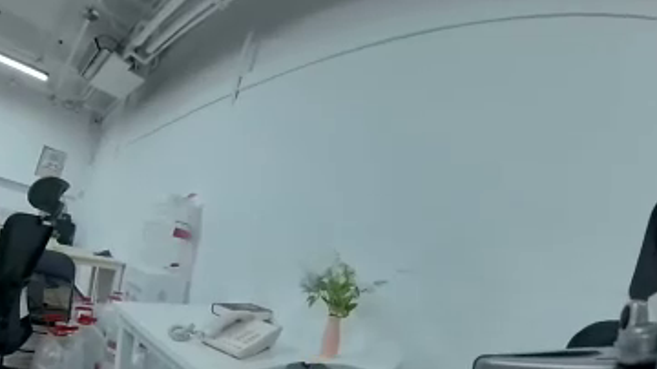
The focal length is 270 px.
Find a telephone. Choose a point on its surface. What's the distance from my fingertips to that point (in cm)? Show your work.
Where the fingertips would meet: at (320, 350), depth ≈ 11.0 cm
Telephone: at (241, 335), depth ≈ 75.3 cm
Ahead = object depth − fingertip depth = 75.3 − 11.0 = 64.3 cm
Right of the fingertips ≈ -18.2 cm
Down from the fingertips ≈ 26.8 cm
Straight-line distance = √(ahead² + right² + down²) = √(64.3² + (-18.2)² + 26.8²) = 72.0 cm
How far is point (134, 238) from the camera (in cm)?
240.8
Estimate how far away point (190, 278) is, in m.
1.669
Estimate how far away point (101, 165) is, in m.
3.944
